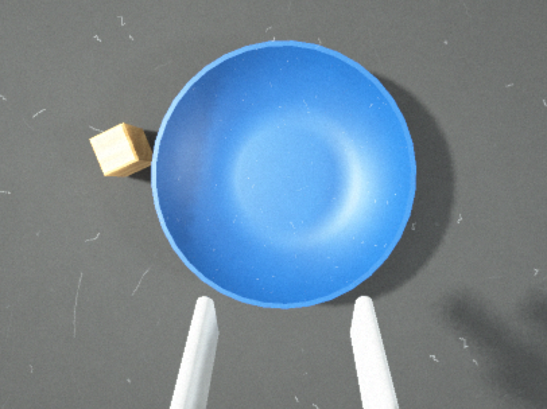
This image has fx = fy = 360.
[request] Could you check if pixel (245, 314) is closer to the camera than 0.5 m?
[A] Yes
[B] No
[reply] [A]
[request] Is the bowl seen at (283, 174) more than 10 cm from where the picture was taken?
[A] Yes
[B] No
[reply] [A]
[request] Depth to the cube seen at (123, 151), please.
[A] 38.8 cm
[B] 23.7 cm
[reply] [B]
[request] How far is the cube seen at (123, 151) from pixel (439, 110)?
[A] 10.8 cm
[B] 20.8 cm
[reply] [B]
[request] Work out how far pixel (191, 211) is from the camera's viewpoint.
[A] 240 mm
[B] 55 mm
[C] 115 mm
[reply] [A]
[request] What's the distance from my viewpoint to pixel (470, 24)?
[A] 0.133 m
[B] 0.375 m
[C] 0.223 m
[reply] [C]
